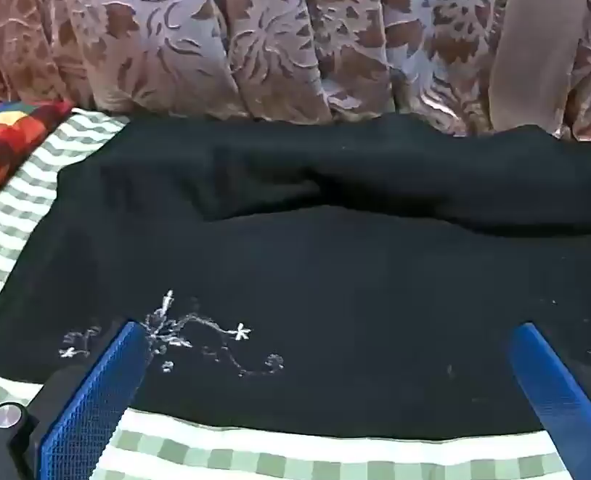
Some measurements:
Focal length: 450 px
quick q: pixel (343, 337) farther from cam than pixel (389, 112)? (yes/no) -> no
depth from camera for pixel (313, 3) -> approximately 415 mm
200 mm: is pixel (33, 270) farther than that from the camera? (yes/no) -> yes
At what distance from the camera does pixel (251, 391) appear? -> approximately 251 mm
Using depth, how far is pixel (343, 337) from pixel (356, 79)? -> approximately 313 mm
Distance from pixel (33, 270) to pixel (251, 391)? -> approximately 233 mm
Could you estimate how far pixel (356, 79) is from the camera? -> approximately 473 mm
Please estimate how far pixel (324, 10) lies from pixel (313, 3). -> approximately 14 mm
